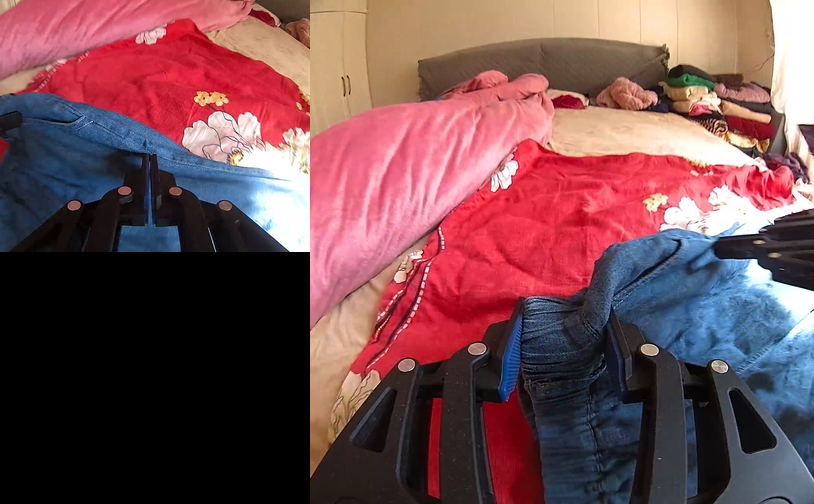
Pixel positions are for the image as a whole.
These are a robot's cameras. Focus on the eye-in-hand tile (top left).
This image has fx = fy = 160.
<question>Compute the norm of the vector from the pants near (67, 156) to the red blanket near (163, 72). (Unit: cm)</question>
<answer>20.4 cm</answer>
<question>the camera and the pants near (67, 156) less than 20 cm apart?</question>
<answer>Yep</answer>
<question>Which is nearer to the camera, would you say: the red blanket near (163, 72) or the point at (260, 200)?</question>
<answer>The point at (260, 200)</answer>
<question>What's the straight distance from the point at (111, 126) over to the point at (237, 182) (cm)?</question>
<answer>13.2 cm</answer>
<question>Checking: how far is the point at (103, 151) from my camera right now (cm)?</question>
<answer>13.8 cm</answer>
